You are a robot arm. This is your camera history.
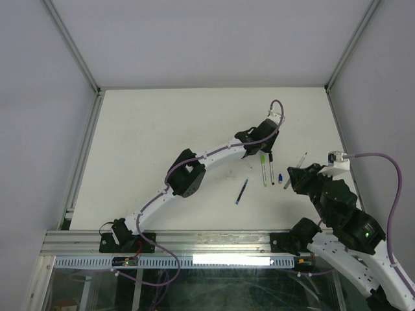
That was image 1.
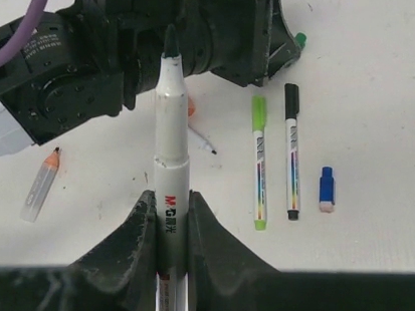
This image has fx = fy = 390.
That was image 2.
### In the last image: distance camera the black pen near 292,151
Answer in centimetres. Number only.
37.9

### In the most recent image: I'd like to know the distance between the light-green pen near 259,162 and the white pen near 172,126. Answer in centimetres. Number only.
29.7

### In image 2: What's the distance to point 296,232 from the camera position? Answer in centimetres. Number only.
35.8

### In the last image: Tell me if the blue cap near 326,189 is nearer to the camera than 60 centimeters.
yes

